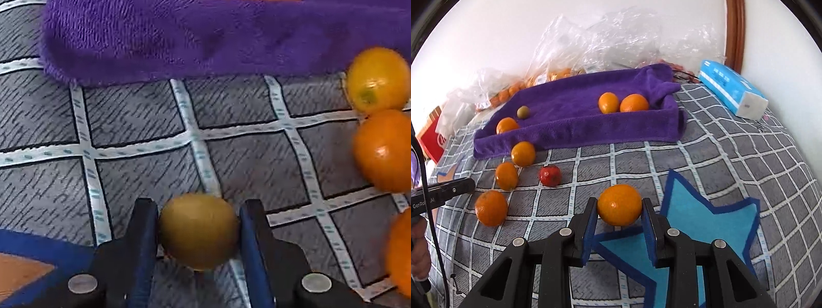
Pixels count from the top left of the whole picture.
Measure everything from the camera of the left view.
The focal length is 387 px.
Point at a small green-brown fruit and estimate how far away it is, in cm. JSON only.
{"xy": [196, 231], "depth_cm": 10.9}
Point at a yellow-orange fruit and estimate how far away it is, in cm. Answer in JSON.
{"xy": [377, 80], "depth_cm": 15.7}
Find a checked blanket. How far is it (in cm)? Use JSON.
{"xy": [14, 129], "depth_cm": 12.8}
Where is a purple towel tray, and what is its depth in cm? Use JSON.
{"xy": [266, 44], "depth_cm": 15.7}
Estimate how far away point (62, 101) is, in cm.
14.1
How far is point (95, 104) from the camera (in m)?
0.15
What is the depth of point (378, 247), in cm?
13.3
